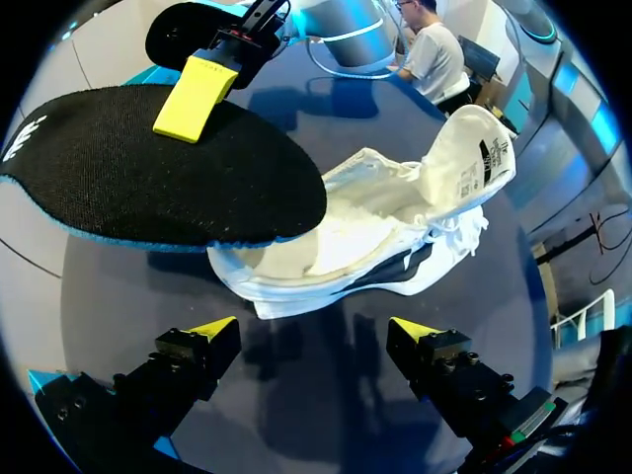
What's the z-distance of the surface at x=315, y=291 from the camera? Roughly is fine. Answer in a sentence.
Judging by eye, the surface at x=315, y=291 is 132 millimeters from the camera.

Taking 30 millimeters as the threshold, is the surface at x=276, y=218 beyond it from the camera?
yes

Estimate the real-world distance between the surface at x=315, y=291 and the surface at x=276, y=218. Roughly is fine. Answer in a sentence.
The direct distance between the surface at x=315, y=291 and the surface at x=276, y=218 works out to 71 millimeters.

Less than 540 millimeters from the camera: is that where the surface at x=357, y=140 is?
yes

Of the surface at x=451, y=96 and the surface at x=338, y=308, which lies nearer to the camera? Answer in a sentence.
Of the surface at x=451, y=96 and the surface at x=338, y=308, the lower depth value goes to the surface at x=338, y=308.

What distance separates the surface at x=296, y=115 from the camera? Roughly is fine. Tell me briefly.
The surface at x=296, y=115 sits 328 millimeters from the camera.

